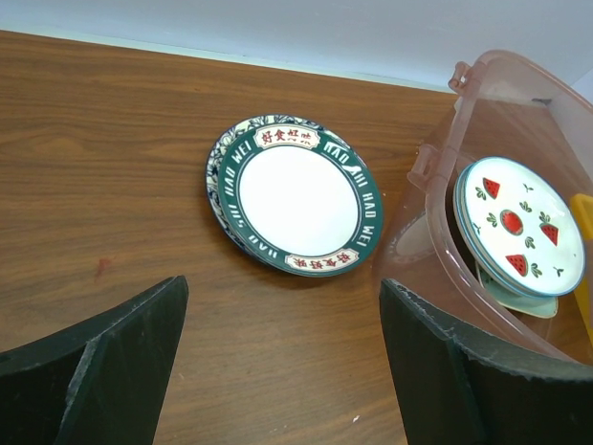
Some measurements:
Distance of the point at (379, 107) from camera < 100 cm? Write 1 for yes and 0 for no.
1

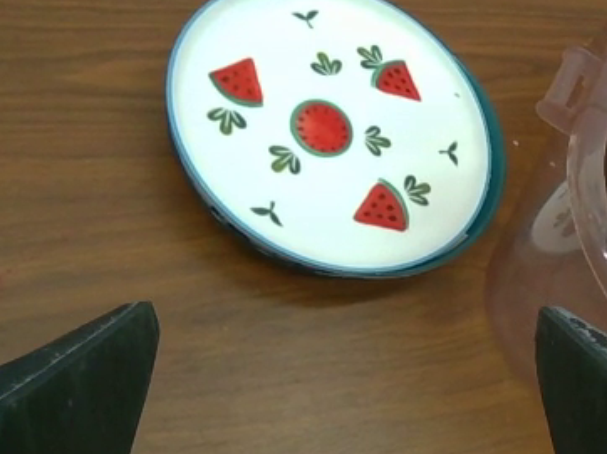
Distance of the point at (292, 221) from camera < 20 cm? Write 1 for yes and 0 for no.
0

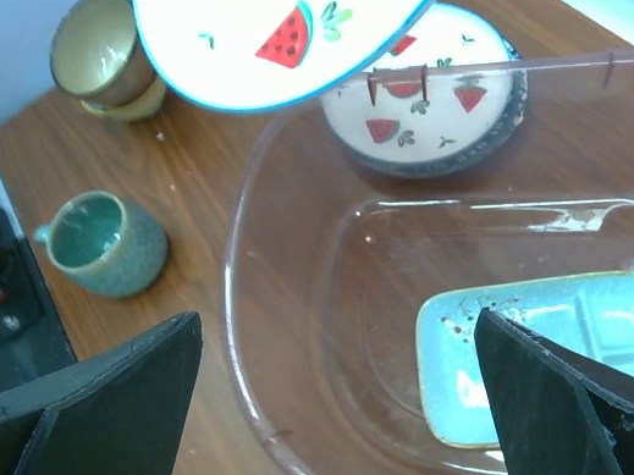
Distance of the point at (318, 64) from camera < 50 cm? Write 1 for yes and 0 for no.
1

